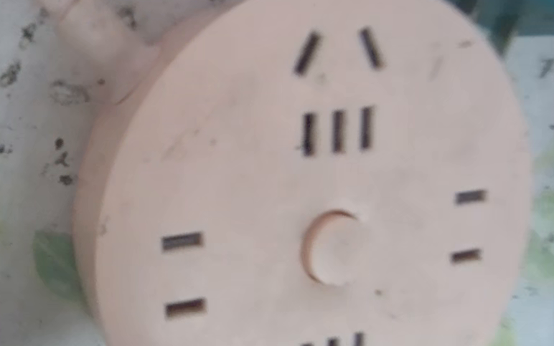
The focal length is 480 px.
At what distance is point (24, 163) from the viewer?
0.098 metres

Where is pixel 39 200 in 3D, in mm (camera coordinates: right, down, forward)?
(-54, 6, 101)

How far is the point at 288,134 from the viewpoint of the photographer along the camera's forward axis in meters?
0.097

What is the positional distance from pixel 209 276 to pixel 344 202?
31 mm

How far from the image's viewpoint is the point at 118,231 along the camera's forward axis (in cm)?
8.2

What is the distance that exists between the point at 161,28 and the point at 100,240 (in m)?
0.052

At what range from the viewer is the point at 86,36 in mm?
102

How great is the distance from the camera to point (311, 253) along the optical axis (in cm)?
10.2

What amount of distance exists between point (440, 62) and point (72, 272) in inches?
3.53

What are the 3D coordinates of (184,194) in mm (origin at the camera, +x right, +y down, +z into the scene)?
(-17, 4, 88)

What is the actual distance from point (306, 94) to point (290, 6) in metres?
0.015

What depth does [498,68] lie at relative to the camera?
12.1 centimetres

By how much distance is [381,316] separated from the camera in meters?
0.115

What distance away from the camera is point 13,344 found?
4.00 inches

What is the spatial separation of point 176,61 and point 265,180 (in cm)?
2.7

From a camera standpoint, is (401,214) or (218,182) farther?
(401,214)

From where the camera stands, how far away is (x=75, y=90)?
0.102 meters

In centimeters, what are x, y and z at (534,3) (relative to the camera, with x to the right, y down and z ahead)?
(5.3, -3.5, 13.3)

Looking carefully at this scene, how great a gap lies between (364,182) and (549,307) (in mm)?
114
